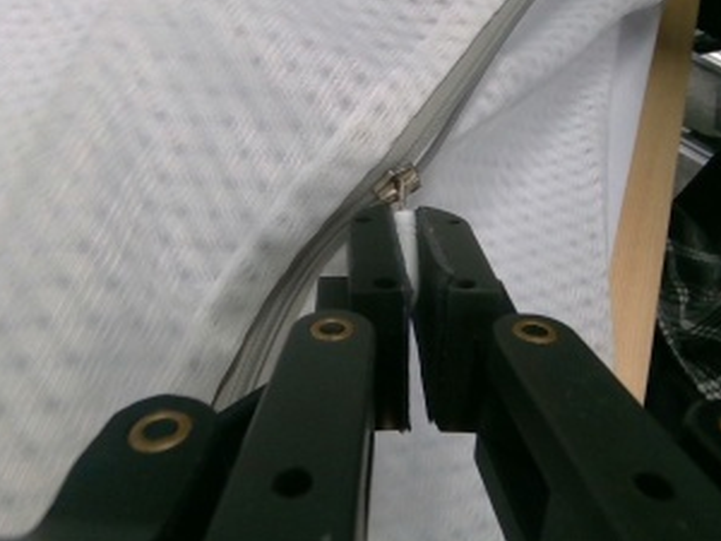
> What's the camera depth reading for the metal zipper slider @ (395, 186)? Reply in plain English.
I'd say 13.0 centimetres.
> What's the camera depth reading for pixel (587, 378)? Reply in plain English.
I'd say 6.4 centimetres.
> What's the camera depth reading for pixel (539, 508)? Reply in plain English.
I'd say 6.6 centimetres.
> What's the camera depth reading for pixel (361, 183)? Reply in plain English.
I'd say 12.1 centimetres.
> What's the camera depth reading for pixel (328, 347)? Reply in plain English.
I'd say 7.2 centimetres.
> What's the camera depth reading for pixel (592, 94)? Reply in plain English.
I'd say 19.6 centimetres.
